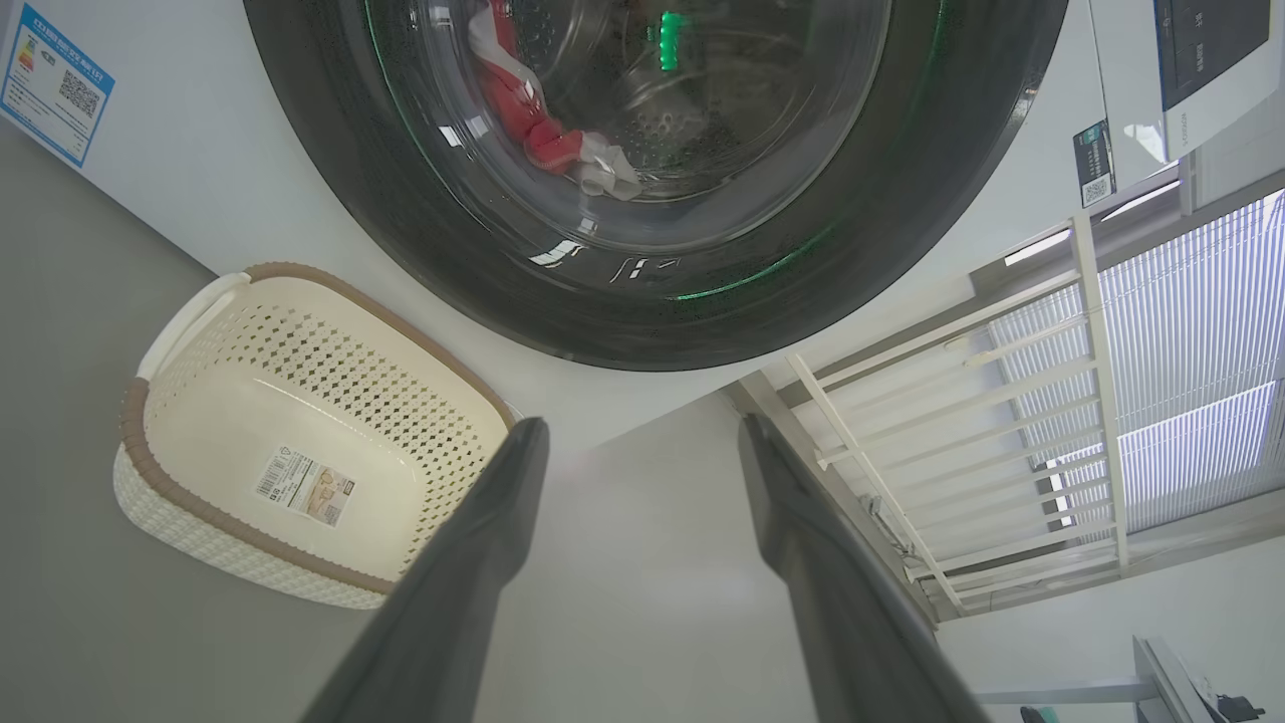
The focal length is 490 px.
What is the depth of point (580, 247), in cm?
41.7
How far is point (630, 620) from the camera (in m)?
0.79
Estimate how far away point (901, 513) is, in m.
2.09
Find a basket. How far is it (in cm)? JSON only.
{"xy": [314, 430], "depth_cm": 50.3}
